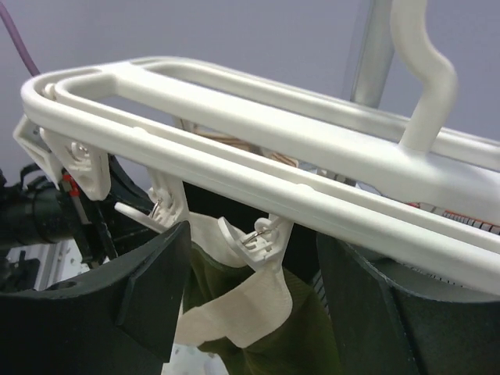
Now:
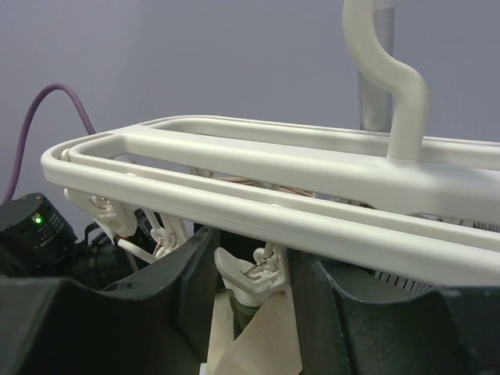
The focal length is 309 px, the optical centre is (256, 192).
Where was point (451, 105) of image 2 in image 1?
[405, 86]
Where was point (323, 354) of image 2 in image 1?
on the gripper
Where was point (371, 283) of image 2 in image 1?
on the gripper
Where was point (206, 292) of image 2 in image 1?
on the gripper
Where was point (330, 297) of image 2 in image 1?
on the gripper
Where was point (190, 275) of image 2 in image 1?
on the gripper
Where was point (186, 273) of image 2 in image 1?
on the gripper
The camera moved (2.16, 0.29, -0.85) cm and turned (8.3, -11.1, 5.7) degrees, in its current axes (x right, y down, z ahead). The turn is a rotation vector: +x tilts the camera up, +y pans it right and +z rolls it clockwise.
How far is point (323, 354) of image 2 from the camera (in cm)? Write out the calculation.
In image 1: it moves with the camera, so can't triangulate
Depth by eye ≈ 7.1 cm
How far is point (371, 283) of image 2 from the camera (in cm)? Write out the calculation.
In image 1: it moves with the camera, so can't triangulate
Depth by eye ≈ 7.7 cm
